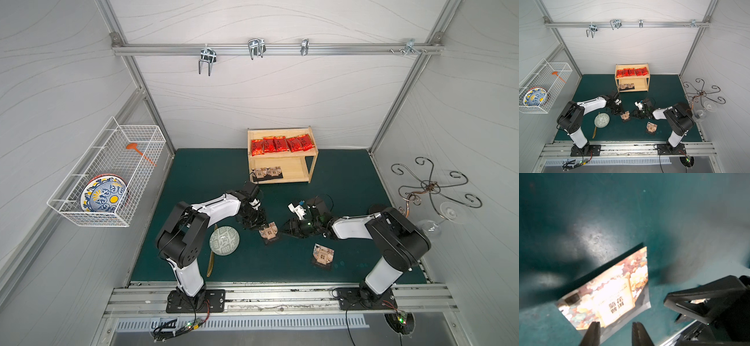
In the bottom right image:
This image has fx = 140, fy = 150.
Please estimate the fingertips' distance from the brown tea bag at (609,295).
About 0.03 meters
